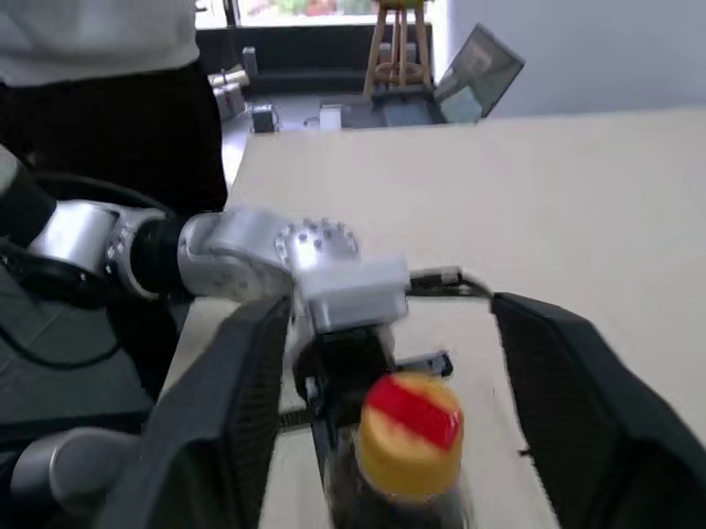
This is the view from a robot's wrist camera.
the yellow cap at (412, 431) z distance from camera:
11.9cm
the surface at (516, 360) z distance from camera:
8.9cm
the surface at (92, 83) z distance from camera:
61.0cm
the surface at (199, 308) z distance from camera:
41.0cm
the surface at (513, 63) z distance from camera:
82.7cm
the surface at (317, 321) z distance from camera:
19.7cm
